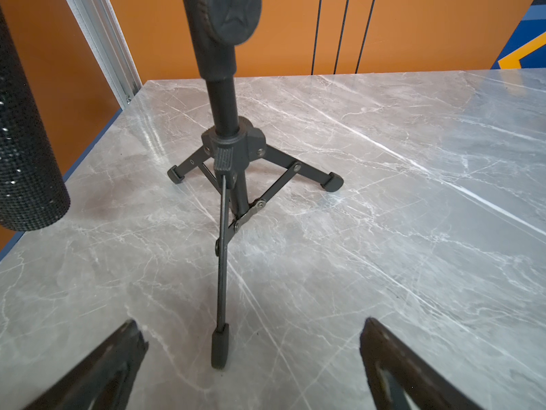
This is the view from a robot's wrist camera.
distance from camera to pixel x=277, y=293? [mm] It's 170 mm away.
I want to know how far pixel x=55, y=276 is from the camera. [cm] It's roughly 17.4 cm from the lens.
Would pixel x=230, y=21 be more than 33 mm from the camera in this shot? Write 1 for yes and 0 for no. 1
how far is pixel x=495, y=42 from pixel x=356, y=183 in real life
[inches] The distance is about 13.7 in.
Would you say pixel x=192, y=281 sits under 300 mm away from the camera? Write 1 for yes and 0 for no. 1
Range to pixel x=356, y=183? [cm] Roughly 23.5 cm.
